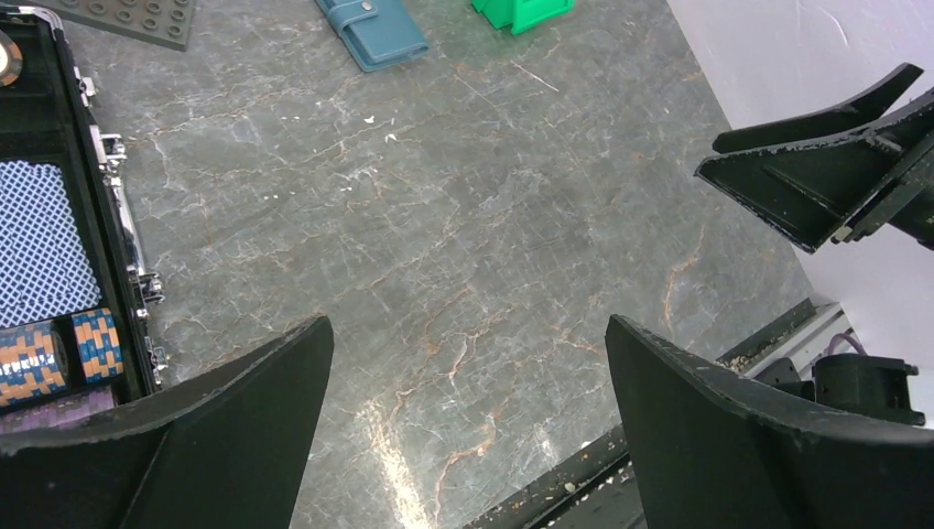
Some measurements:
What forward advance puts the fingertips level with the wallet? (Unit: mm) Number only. 380
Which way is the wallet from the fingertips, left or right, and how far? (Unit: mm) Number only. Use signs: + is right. -88
